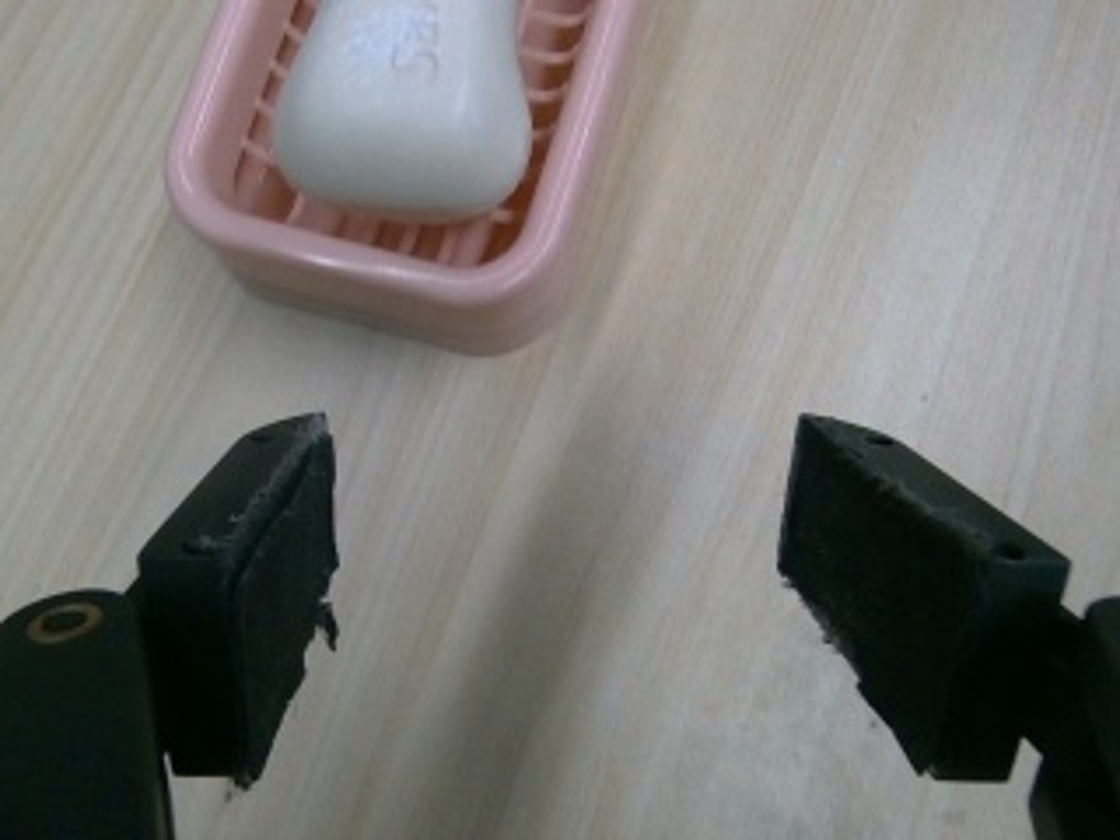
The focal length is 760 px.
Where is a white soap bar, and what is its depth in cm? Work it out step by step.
Location: (404, 110)
Endpoints: (278, 110), (526, 110)
Size in the image = 526 - 278 = 248 px
True size ≈ 4.7 cm
Distance from the camera = focal length * true size / size in the image = 760 * 4.7 / 248 = 14.4 cm
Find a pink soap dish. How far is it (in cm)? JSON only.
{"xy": [460, 285], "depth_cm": 14.5}
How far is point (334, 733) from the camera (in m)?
0.166
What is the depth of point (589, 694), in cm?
16.4
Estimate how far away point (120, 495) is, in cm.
17.7
